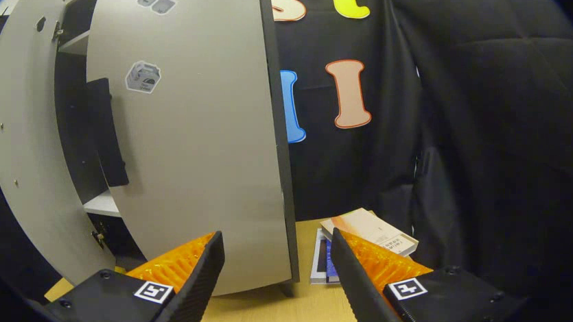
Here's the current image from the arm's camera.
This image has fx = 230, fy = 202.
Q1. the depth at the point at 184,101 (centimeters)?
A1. I'd estimate 23.2 cm.

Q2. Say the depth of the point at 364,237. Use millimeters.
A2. I'd say 550 mm.

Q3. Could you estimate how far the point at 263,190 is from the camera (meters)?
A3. Roughly 0.300 m from the viewpoint.

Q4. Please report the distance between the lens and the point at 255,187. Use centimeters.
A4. Approximately 29.5 cm.

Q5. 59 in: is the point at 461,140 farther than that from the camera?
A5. no

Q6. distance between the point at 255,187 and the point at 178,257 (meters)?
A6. 0.193 m

